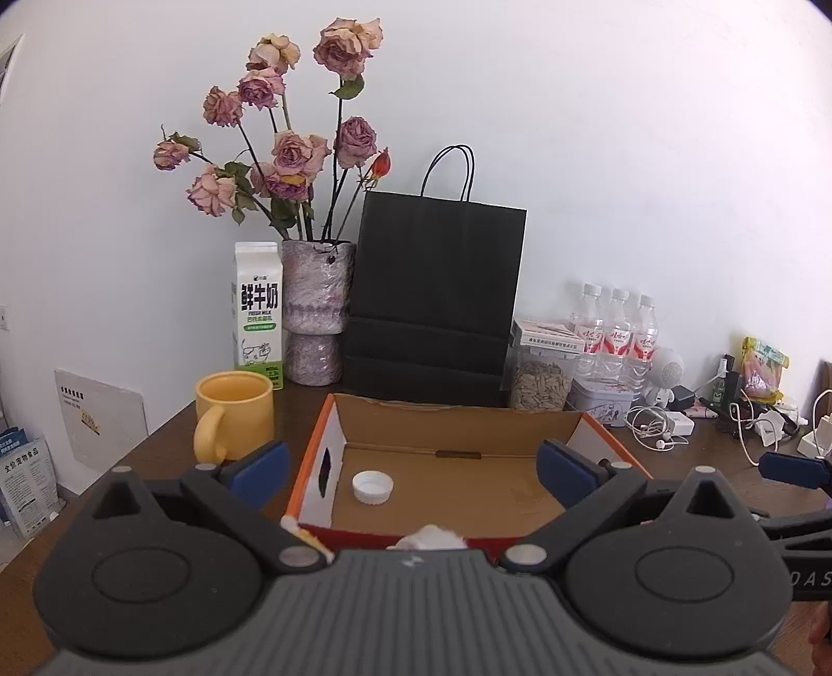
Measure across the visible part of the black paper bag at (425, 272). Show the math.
True size ≈ 25.0 cm
Edges: (355, 262), (516, 285)
Apparent size = √((516 − 355)² + (285 − 262)²) = 163 px
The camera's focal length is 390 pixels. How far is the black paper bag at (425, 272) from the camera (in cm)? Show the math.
Depth = focal length × true size / apparent size = 390 × 25.0 / 163 = 59.8 cm
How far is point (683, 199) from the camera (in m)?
0.618
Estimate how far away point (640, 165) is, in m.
0.610
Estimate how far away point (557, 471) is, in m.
0.118
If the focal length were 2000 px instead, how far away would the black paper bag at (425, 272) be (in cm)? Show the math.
Depth = focal length × true size / apparent size = 2000 × 25.0 / 163 = 306.7 cm
